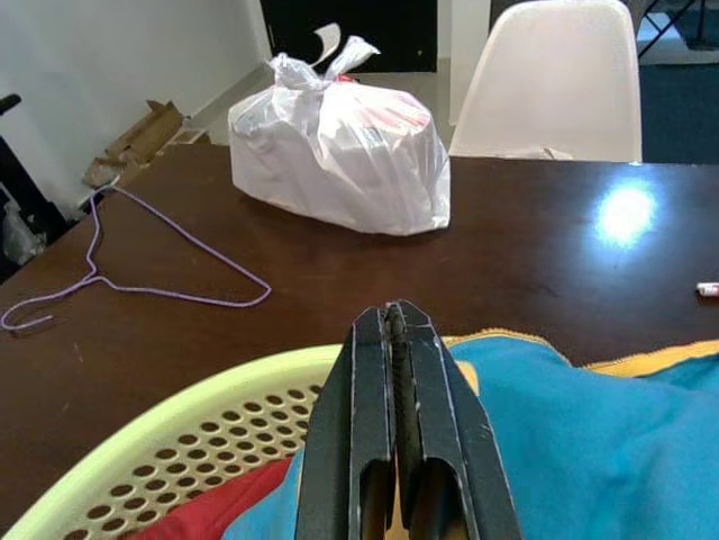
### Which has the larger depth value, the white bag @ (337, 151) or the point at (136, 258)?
Probably the point at (136, 258).

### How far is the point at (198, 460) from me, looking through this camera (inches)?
Maybe 9.1 inches.

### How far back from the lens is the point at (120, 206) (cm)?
That's 54.3 centimeters.

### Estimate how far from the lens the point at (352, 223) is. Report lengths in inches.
Estimated at 17.9 inches.

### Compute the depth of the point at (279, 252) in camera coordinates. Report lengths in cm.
That's 45.2 centimeters.

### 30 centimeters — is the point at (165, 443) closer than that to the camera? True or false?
True

